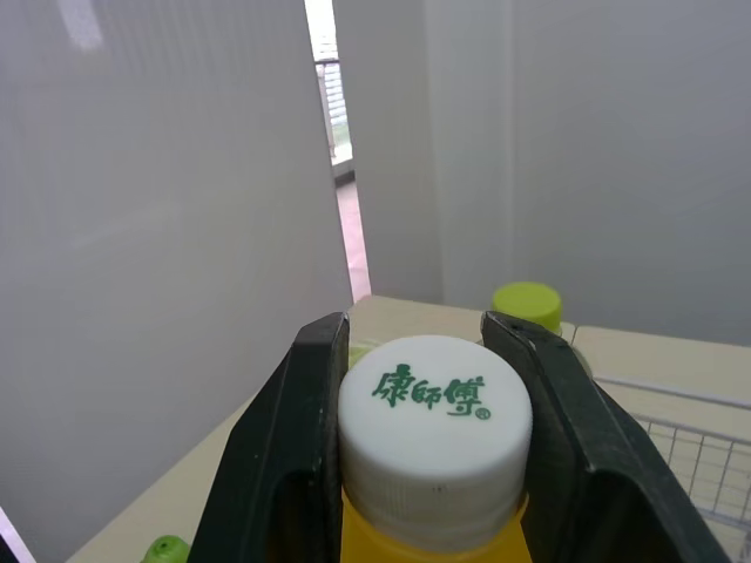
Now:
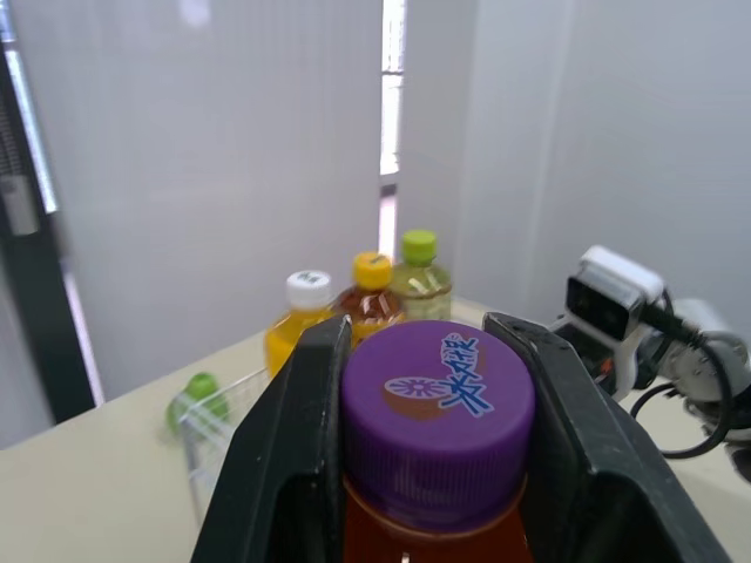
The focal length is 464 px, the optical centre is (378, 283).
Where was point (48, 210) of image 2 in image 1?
out of view
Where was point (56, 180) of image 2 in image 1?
out of view
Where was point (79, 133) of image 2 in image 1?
out of view
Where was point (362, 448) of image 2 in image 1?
on the gripper
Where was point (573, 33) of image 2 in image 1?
out of view
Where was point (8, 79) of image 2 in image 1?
out of view
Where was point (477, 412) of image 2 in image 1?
on the gripper
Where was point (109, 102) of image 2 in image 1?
out of view
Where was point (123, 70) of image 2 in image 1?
out of view
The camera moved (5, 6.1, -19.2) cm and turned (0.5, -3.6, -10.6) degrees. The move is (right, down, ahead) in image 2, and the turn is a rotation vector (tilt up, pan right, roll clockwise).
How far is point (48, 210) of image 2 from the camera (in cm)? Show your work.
Match in image 1: out of view, so can't triangulate
Depth by eye ≈ 65.3 cm
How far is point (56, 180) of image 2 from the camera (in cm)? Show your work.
Match in image 1: out of view, so can't triangulate
Depth by eye ≈ 65.0 cm
